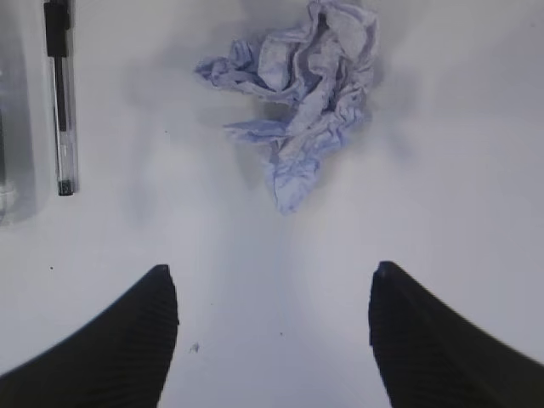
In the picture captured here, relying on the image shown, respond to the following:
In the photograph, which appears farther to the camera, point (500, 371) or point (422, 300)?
point (422, 300)

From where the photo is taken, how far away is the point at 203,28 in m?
0.238

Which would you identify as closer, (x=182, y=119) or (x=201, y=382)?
(x=182, y=119)

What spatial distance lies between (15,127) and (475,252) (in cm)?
28.6

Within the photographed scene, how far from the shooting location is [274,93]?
0.671 ft

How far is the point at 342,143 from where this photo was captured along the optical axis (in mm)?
221

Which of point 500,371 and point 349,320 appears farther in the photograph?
point 349,320

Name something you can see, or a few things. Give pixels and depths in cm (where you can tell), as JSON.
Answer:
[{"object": "waste paper", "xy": [298, 93], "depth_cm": 20.9}, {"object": "water bottle", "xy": [4, 197]}]

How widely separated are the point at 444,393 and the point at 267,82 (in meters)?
0.160

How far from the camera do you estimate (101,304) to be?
275mm

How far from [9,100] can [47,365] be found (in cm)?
24.5

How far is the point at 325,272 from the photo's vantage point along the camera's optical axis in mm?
248

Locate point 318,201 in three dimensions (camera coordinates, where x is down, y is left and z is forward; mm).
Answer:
(8, -26, 242)

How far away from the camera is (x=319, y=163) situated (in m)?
0.221

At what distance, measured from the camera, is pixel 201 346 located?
26.9cm

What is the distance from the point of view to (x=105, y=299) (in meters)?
0.274

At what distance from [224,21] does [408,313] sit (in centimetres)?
19.7

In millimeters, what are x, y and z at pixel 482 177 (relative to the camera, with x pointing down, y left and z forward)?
(-6, -112, 226)
